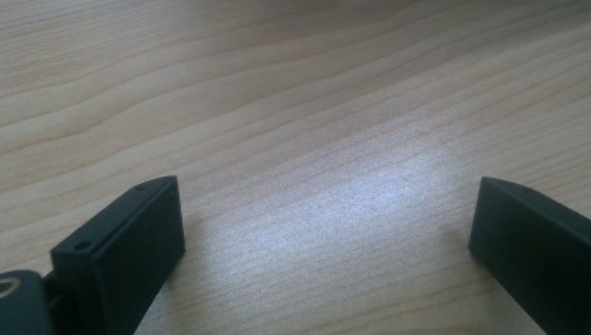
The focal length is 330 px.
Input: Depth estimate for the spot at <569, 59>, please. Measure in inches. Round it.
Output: 6 in
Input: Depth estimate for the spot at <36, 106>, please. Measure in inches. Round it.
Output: 6 in
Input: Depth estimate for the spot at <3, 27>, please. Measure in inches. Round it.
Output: 7 in
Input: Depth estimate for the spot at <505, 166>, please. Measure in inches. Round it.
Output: 5 in
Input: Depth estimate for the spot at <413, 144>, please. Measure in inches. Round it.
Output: 6 in
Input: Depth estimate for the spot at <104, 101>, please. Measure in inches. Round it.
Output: 6 in
